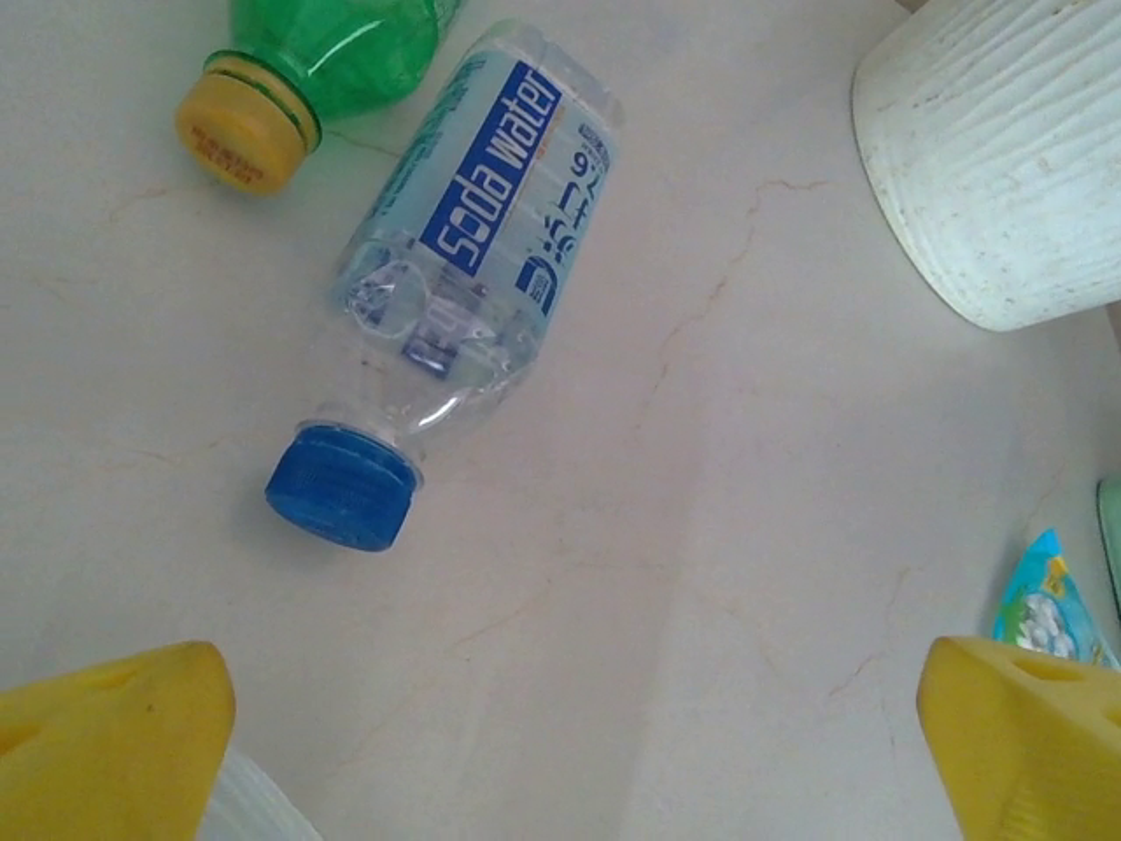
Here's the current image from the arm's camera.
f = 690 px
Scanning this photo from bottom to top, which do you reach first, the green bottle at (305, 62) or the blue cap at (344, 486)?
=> the blue cap
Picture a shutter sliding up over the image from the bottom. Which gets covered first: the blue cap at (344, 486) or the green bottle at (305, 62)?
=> the blue cap
